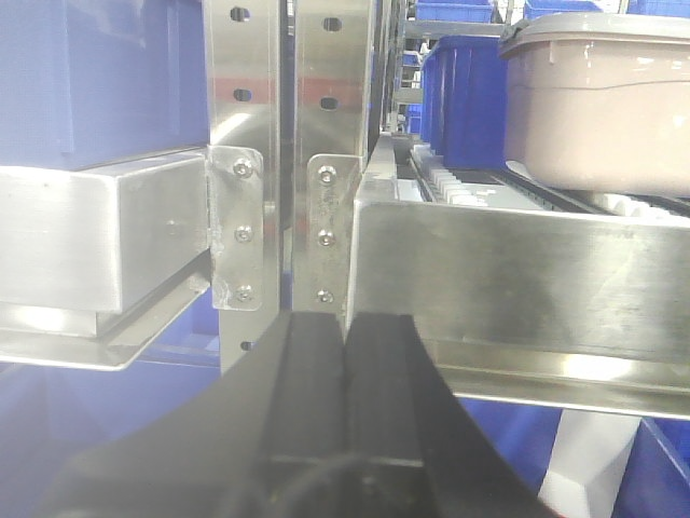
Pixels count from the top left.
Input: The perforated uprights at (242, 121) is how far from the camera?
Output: 35.6 cm
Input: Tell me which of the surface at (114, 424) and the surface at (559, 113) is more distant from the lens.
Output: the surface at (114, 424)
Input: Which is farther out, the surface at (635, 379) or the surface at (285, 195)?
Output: the surface at (285, 195)
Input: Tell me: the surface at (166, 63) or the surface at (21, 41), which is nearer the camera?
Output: the surface at (21, 41)
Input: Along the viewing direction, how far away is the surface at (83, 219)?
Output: 25.0 cm
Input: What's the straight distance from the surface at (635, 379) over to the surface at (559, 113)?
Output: 27.6 cm
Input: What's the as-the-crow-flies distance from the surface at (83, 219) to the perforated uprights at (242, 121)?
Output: 13.8 cm
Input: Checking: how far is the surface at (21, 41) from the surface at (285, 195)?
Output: 18.9 cm
